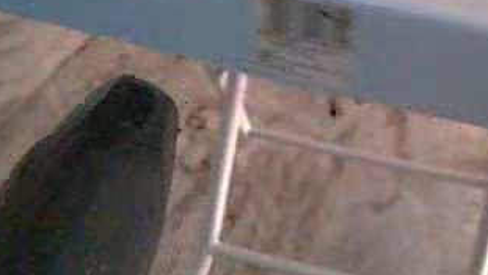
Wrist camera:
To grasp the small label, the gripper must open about 3 cm.
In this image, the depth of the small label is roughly 20 cm.
